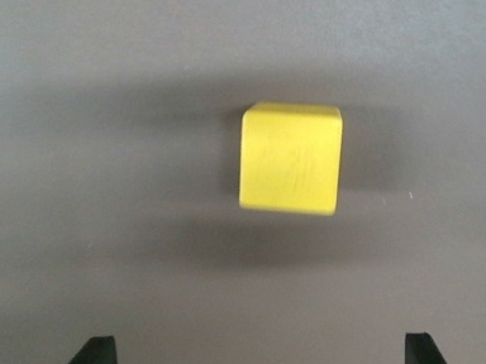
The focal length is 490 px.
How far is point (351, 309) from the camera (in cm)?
32.1
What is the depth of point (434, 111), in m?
0.290
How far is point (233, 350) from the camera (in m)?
0.332
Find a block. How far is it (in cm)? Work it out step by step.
Pixel: (289, 157)
Edge pixels: (239, 153), (340, 161)
Apparent size = √((340 - 239)² + (161 - 153)²) = 101 px
True size ≈ 5.3 cm
Depth = focal length · true size / apparent size = 490 · 5.3 / 101 = 25.7 cm
